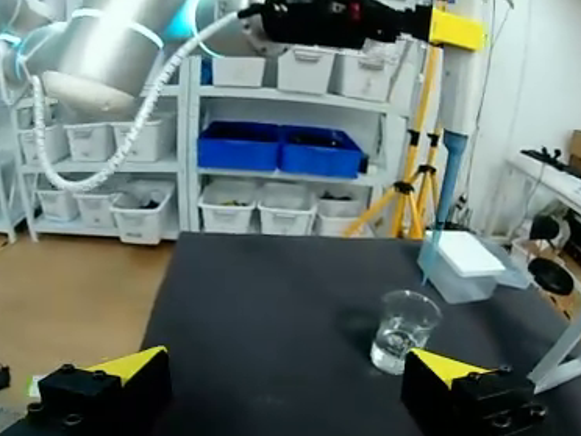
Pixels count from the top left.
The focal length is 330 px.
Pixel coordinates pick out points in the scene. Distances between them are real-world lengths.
Next, the distance between the spot at pixel (324, 283) and the spot at pixel (523, 221). Answer in a sentence.
It comes to 2.82 m.
I'm checking: the spot at pixel (300, 80) further than 0.7 m from the camera? (Y/N)
Y
checking depth order, the spot at pixel (180, 0) or the spot at pixel (114, 13) nearer the camera? Tell me briefly.
Going with the spot at pixel (114, 13).
Depth-wise, which is further back, the spot at pixel (324, 283) or the spot at pixel (523, 221)? Tell me briefly.
the spot at pixel (523, 221)
How far back from the lens is the spot at pixel (275, 155)? Tell me briefly.
About 1.64 m from the camera.
Estimate the camera's range to the spot at pixel (153, 138). Answer in a sentence.
It's roughly 1.60 m from the lens.
Give me the direct distance from the spot at pixel (114, 13) to the spot at pixel (180, 0). Tell me briefly.
0.07 m
